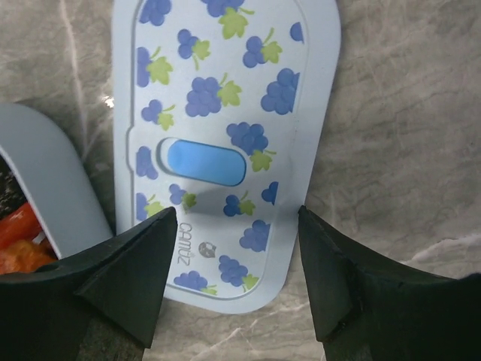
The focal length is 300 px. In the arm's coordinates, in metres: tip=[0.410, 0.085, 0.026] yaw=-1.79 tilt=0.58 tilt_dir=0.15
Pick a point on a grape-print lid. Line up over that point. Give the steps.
Grape-print lid: at (222, 82)
Where the gripper would land: (237, 211)
Gap right in the image ≈ -0.006 m
Gap up in the image ≈ 0.063 m
Image right, in the arm's axes = (cos(yaw), sin(yaw)) = (cos(-1.79), sin(-1.79)) = (-0.217, -0.976)
Image up, in the arm's axes = (-sin(yaw), cos(yaw)) = (0.976, -0.217)
Move = gap right × image right + gap up × image up = -0.006 × (-0.217, -0.976) + 0.063 × (0.976, -0.217) = (0.063, -0.008) m
New position = tip + move = (0.410, 0.085) + (0.063, -0.008) = (0.473, 0.077) m
Length of the move = √(0.063² + (-0.008)²) = 0.064 m
Already lined up (within 0.02 m)? 0.064 ≥ 0.02, so no
